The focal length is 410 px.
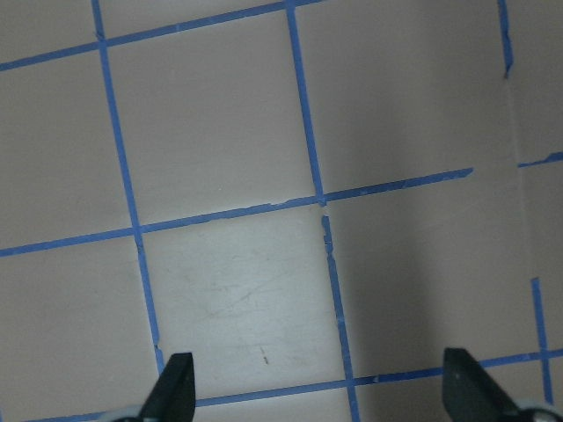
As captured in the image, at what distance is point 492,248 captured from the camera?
499 mm

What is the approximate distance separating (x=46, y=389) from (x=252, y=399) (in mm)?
282

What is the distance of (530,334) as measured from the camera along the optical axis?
1.652 feet

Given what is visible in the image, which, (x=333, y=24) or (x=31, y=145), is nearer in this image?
(x=333, y=24)

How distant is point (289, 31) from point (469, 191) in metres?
0.29

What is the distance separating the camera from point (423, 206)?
50.2 centimetres

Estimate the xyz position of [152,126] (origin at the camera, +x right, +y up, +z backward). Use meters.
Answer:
(-0.167, 0.110, -0.518)

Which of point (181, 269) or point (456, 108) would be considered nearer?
point (456, 108)

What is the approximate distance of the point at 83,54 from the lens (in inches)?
20.37

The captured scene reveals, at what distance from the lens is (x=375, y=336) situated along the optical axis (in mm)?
517

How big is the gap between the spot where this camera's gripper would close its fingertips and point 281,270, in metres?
0.36

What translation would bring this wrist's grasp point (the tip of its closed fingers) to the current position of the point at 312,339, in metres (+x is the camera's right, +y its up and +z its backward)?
(0.024, -0.106, -0.363)

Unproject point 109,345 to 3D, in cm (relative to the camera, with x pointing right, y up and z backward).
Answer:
(-23.2, -17.6, -54.2)

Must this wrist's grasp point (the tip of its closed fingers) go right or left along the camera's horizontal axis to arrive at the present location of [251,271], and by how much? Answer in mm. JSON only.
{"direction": "left", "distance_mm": 54}

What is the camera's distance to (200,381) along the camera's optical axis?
1.762 ft

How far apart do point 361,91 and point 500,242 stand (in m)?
0.25

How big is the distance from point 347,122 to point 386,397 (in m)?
0.35

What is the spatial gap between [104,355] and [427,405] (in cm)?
42.6

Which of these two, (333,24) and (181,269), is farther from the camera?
(181,269)

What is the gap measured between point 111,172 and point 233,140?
0.540 ft

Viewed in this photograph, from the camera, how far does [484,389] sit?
0.380 feet

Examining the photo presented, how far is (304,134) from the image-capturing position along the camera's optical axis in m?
0.51

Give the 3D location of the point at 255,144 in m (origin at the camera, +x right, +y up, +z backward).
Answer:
(-0.036, 0.085, -0.510)

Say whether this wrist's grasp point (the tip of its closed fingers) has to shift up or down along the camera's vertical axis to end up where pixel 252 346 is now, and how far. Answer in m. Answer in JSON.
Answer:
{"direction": "down", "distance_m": 0.117}

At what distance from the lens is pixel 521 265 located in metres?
0.50
